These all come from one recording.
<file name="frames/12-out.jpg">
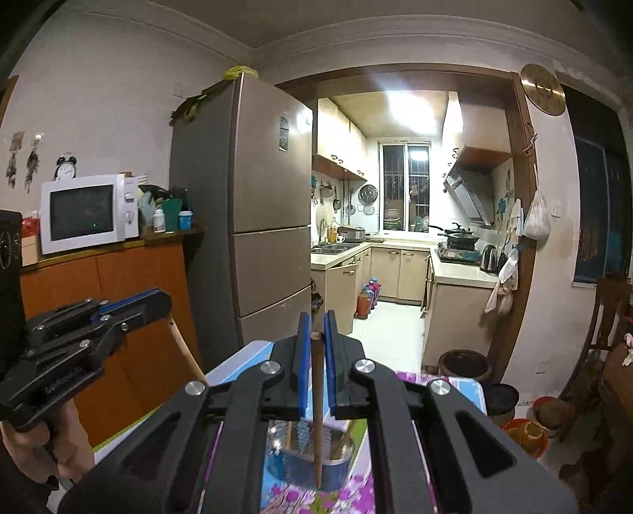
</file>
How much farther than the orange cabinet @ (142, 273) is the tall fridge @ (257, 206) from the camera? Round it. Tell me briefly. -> The tall fridge @ (257, 206) is 0.21 m farther back.
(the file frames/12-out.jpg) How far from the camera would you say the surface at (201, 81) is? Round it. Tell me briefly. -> The depth is 1.13 m.
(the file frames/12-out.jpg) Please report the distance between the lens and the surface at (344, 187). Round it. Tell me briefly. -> 3.46 m or so.
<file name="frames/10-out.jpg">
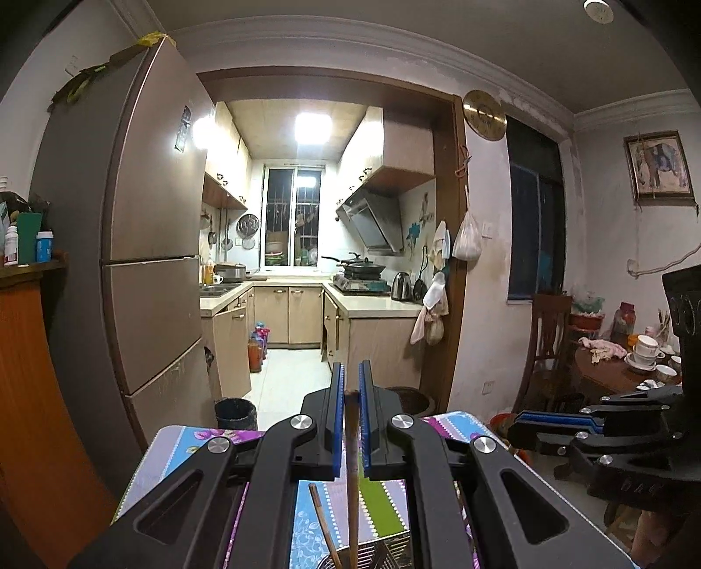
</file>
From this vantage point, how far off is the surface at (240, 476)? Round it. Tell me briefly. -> I'd say 0.06 m.
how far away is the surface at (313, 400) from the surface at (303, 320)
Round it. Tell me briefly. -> 2.95 m or so.
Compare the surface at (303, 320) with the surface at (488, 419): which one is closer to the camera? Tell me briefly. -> That would be the surface at (488, 419).
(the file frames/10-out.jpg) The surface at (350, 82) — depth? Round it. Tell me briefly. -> 1.10 m.
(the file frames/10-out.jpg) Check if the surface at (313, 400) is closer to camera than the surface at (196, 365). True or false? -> true
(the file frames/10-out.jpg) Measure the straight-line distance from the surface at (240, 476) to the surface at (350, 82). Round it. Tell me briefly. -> That's roughly 1.58 m.
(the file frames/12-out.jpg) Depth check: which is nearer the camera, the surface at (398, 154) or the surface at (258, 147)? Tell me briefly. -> That's the surface at (258, 147).
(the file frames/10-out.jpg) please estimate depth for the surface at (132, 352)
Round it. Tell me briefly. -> Close to 0.54 m.
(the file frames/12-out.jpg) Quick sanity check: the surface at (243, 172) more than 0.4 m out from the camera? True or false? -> true
